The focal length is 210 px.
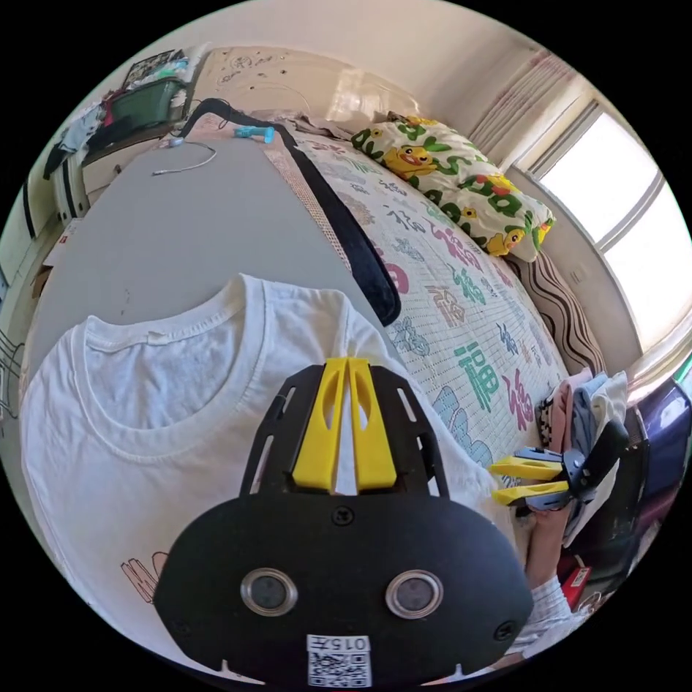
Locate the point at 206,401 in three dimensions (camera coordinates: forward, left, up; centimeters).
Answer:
(14.5, 11.7, -4.6)

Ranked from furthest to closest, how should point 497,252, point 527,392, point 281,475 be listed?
point 497,252
point 527,392
point 281,475

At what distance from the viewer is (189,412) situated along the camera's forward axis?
135mm

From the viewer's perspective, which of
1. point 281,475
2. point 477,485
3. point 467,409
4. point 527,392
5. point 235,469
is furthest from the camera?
point 527,392

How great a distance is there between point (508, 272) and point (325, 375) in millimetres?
1177

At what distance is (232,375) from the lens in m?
0.162

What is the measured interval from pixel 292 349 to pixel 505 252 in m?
1.044

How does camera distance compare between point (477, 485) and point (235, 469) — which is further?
point (477, 485)

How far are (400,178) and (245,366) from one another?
113.7 centimetres

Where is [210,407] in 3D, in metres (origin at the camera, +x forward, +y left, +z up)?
(0.144, 0.112, -0.050)

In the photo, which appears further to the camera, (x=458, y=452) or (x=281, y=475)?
(x=458, y=452)

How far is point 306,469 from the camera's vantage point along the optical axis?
0.062m

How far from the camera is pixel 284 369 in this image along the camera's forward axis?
183 mm

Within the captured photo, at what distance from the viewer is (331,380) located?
0.106 metres

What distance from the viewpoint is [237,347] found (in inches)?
6.87

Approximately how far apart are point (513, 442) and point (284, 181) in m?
0.727

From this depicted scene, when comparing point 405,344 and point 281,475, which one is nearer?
point 281,475

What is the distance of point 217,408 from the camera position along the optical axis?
14.6cm

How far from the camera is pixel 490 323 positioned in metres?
0.413

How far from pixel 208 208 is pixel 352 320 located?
31.6cm

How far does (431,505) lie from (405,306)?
301 millimetres

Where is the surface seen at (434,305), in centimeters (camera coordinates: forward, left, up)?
(35.2, -16.0, 7.5)

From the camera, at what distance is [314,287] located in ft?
0.829
